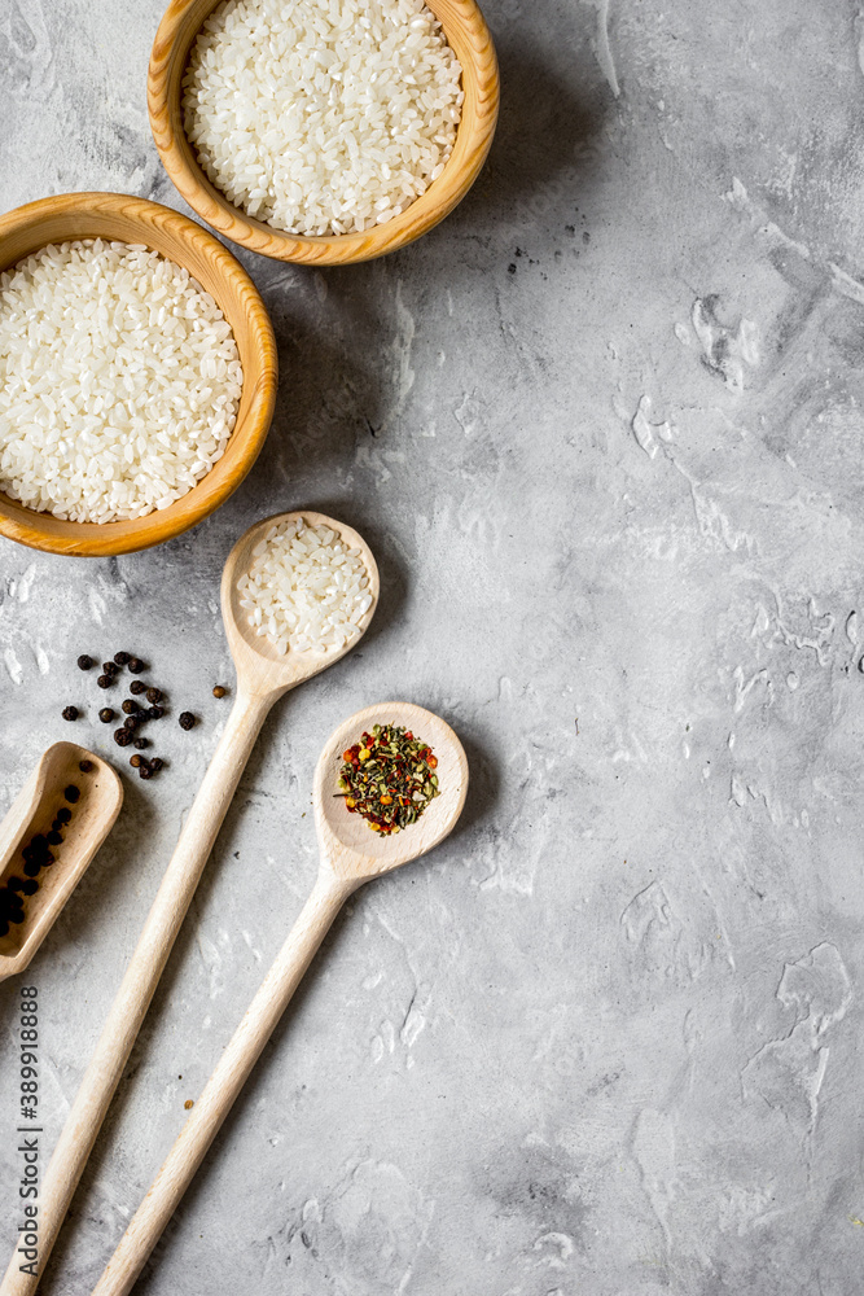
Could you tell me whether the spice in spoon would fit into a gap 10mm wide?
No.
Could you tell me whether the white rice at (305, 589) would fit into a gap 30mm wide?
No.
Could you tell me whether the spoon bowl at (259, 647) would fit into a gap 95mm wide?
Yes.
